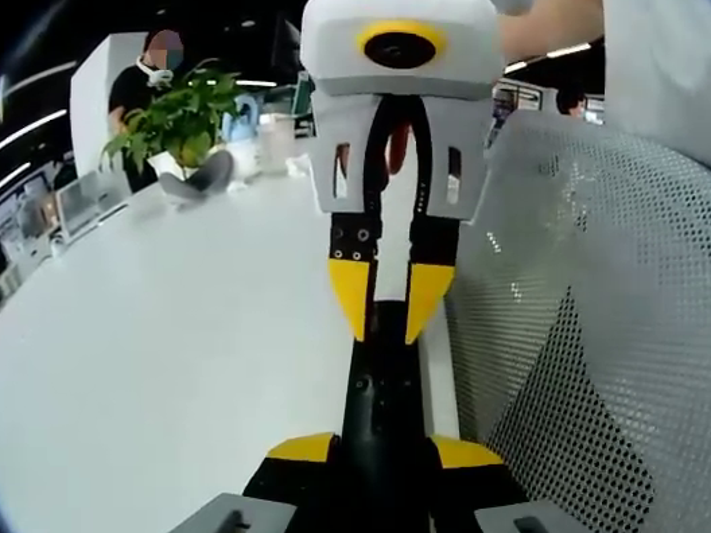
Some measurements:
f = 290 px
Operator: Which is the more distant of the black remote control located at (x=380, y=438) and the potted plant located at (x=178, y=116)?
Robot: potted plant
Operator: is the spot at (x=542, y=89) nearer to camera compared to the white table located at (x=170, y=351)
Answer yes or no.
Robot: no
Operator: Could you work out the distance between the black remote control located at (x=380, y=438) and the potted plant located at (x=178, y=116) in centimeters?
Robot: 66.7
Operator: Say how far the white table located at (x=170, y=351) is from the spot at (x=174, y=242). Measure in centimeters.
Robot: 24.0
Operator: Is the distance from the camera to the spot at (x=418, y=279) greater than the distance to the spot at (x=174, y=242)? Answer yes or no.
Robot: no
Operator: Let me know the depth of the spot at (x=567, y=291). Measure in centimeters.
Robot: 14.3
